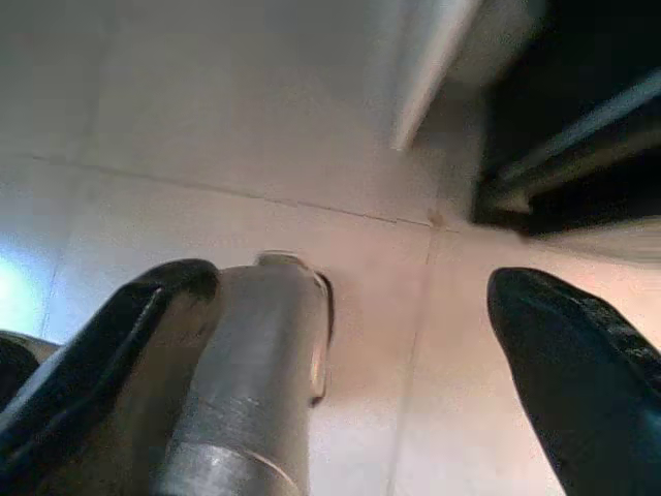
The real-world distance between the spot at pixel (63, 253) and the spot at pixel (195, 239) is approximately 0.22 m.
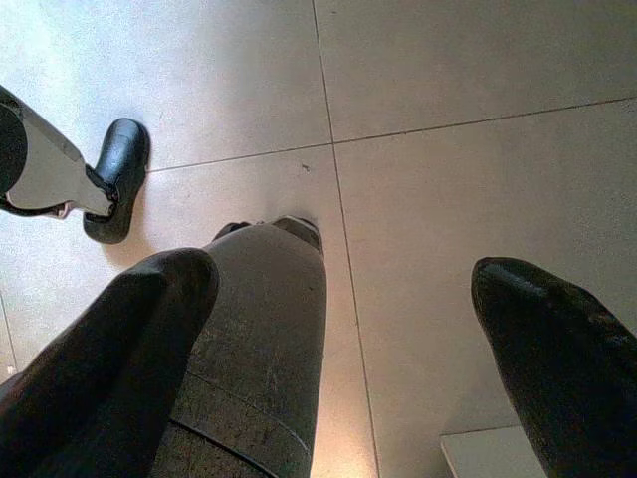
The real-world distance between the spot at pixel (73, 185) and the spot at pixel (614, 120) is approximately 0.73 m.
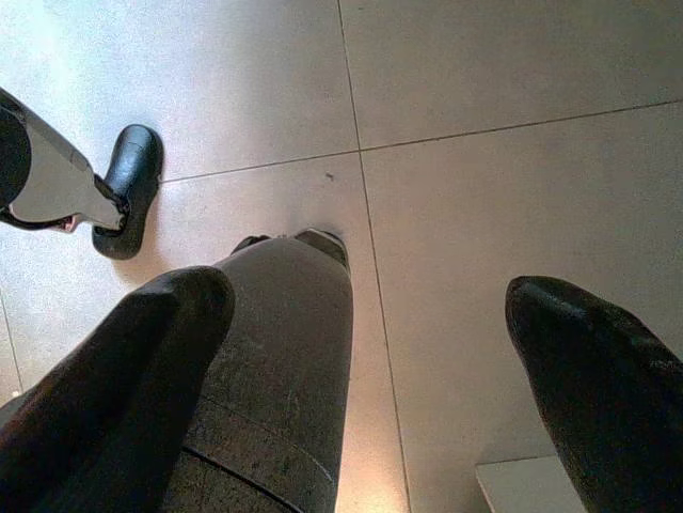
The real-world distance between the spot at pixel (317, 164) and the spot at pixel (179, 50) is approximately 0.24 m.
